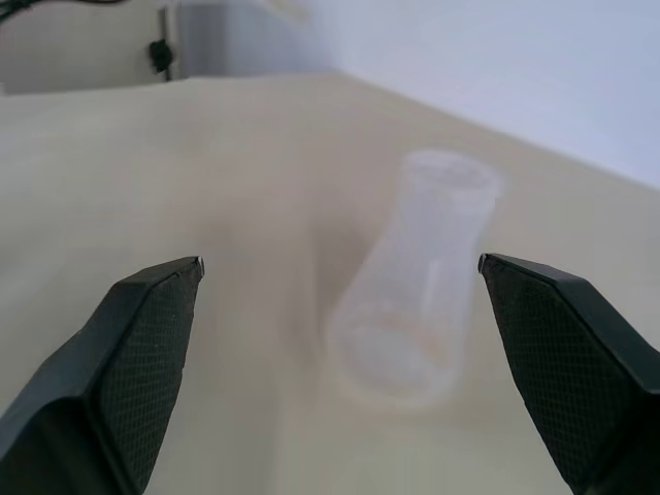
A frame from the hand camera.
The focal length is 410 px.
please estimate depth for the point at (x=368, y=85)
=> 87.3 cm
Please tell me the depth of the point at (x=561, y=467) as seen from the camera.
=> 7.0 cm
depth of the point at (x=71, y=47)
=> 85.1 cm
